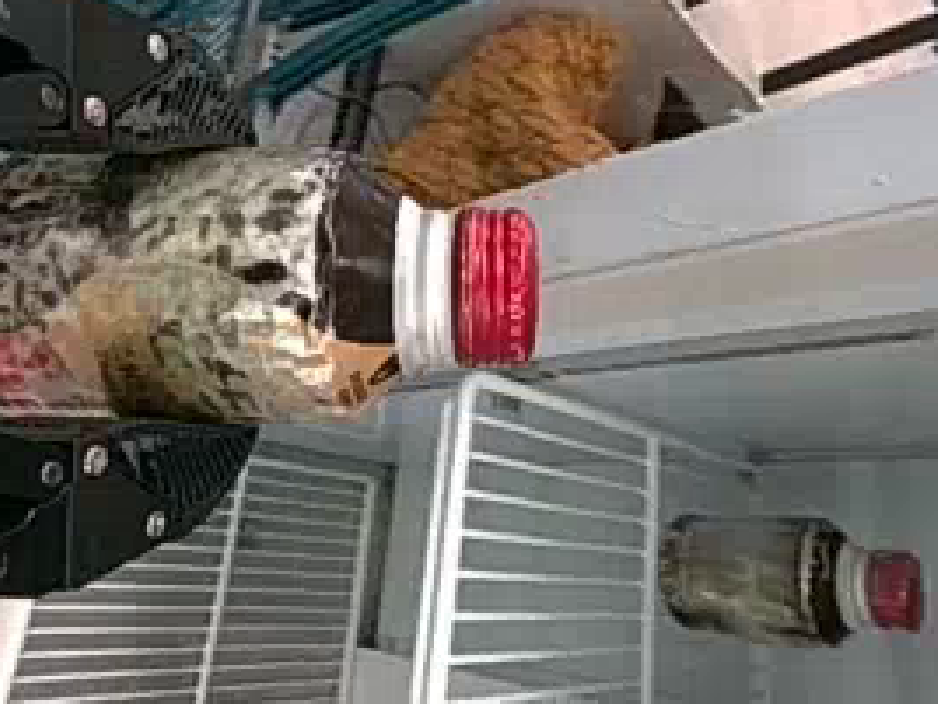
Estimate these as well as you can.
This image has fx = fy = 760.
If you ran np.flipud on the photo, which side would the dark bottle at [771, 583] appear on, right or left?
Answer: right
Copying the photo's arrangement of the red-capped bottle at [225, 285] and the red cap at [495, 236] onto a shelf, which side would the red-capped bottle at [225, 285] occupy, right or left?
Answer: left
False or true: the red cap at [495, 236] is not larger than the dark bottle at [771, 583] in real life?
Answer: true
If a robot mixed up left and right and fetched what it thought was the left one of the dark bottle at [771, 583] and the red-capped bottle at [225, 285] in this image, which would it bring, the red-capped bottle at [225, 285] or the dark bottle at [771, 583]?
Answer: the dark bottle
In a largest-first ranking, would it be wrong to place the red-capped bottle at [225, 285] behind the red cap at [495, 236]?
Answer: yes
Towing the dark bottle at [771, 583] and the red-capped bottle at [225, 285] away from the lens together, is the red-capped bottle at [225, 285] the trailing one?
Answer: yes
